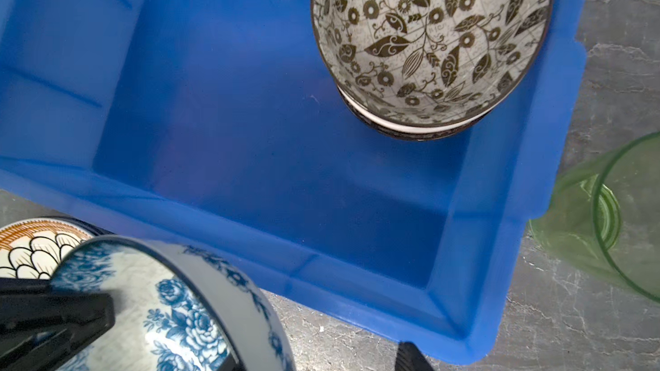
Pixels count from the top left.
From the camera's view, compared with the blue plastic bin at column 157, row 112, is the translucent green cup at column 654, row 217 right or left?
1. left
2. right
2. right
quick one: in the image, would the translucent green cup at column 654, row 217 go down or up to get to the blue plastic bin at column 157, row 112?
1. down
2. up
2. up
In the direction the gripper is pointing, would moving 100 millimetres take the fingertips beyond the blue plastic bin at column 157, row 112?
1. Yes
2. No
2. No
